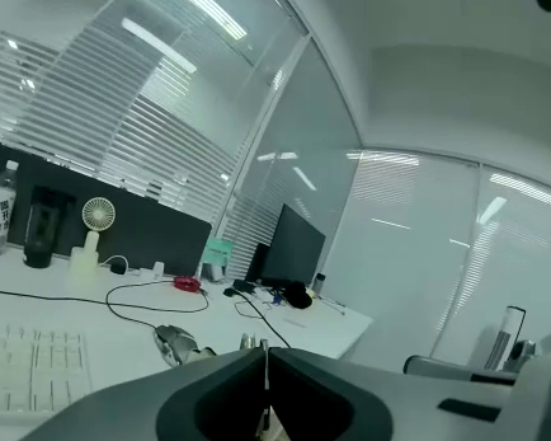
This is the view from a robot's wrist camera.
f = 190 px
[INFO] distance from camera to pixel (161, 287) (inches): 20.6
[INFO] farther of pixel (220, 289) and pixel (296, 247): pixel (296, 247)
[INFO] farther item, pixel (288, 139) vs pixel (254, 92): pixel (288, 139)
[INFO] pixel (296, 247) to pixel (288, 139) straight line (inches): 24.3
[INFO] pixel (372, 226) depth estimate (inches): 66.1
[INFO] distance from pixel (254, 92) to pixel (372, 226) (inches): 56.5
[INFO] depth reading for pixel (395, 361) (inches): 45.9
